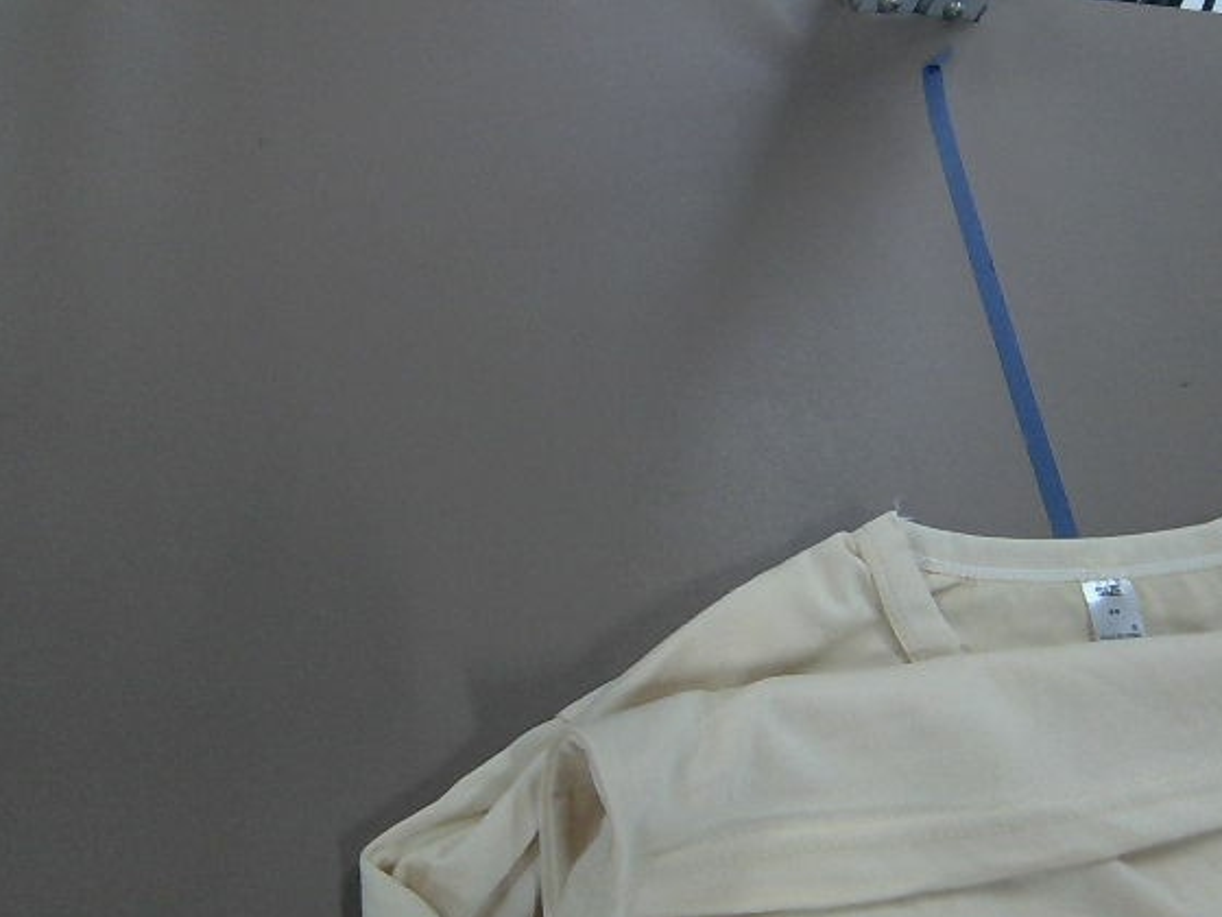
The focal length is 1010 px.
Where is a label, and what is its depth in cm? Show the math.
Location: (1113, 601)
Edges: (1109, 580), (1117, 639)
Size in the image = √((1117 - 1109)² + (639 - 580)²) = 60 px
Physical size ≈ 2.0 cm
Distance from the camera = focal length · physical size / size in the image = 1010 · 2.0 / 60 = 33.7 cm
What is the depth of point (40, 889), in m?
0.254
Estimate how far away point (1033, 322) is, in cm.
40.0
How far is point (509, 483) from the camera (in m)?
0.327
